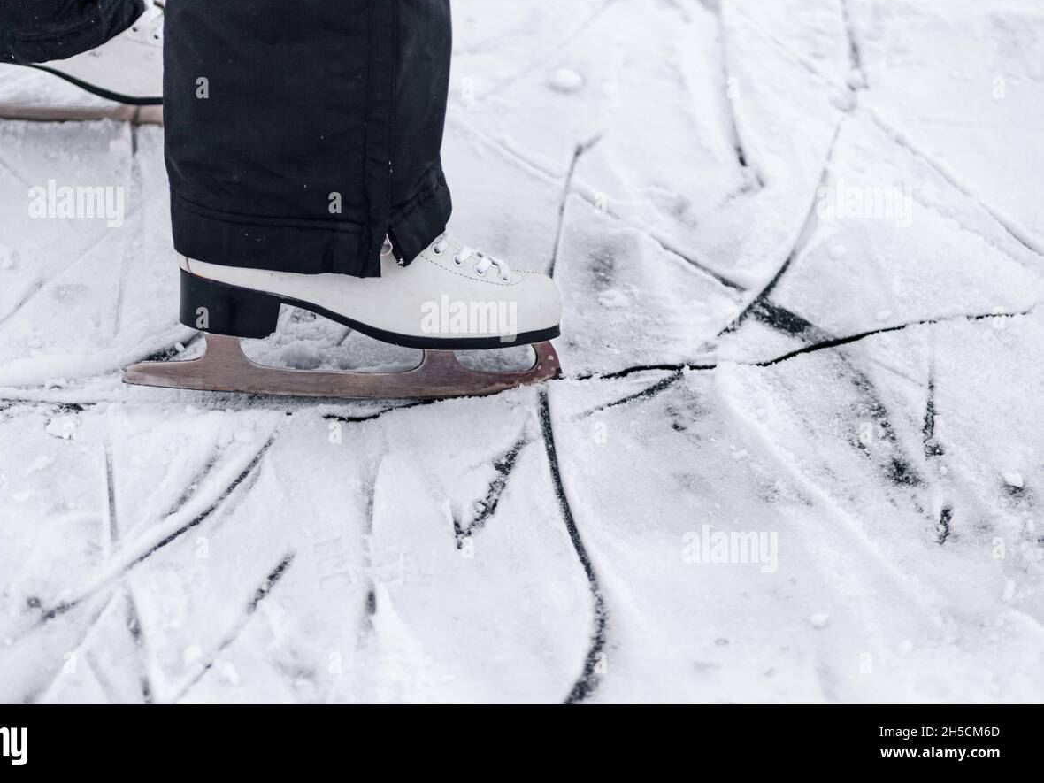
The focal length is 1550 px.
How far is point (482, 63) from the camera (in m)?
1.379
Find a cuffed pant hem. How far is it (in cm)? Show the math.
Position in the image: (308, 235)
Opposite edges: (174, 242), (444, 228)
Apparent size = √((444 − 174)² + (242 − 228)²) = 270 px
True size ≈ 17.0 cm
Depth = focal length × true size ÷ apparent size = 1550 × 17.0 ÷ 270 = 97.6 cm
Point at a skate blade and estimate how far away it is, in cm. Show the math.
Position in the image: (338, 386)
Opposite edges: (124, 376), (559, 376)
Apparent size = 559 − 124 = 435 px
True size ≈ 30.2 cm
Depth = focal length × true size ÷ apparent size = 1550 × 30.2 ÷ 435 = 107.6 cm
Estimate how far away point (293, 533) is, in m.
0.999
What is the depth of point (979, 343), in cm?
113.7
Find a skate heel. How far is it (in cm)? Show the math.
Position in the image: (226, 308)
Opposite edges: (181, 296), (276, 320)
Apparent size = √((276 − 181)² + (320 − 296)²) = 98 px
True size ≈ 6.4 cm
Depth = focal length × true size ÷ apparent size = 1550 × 6.4 ÷ 98 = 101.2 cm
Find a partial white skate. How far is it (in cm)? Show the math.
Position in the image: (377, 311)
Opposite edges: (125, 373), (560, 315)
Apparent size = √((560 − 125)² + (373 − 315)²) = 439 px
True size ≈ 29.8 cm
Depth = focal length × true size ÷ apparent size = 1550 × 29.8 ÷ 439 = 105.2 cm
